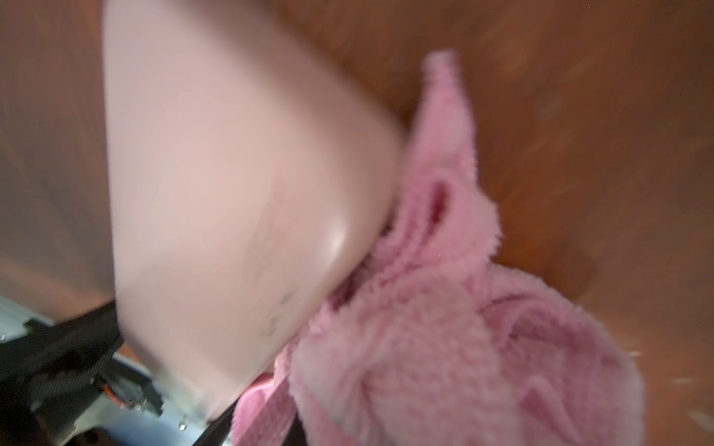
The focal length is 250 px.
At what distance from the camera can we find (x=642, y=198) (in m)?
0.06

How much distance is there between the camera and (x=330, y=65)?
0.213 feet

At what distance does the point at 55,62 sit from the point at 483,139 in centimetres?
15.1

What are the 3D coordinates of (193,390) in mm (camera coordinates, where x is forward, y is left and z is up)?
(135, 84, -85)

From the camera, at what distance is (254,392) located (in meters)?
0.12

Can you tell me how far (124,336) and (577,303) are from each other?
219mm

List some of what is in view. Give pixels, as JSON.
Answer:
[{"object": "cloth", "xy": [444, 348]}, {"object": "case", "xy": [231, 193]}]

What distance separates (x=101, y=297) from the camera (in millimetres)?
193

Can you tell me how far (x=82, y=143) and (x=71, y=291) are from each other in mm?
171

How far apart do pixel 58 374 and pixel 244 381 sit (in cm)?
11.6

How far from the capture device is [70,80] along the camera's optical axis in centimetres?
9.5

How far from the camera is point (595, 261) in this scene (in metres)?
0.07

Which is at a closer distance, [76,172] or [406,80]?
[406,80]

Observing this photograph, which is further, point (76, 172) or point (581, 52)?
point (76, 172)

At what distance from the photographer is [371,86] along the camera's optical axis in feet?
0.21

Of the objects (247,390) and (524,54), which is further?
(247,390)

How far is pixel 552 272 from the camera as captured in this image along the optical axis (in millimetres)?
72

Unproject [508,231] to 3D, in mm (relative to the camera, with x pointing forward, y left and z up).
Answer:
(71, -45, -3)
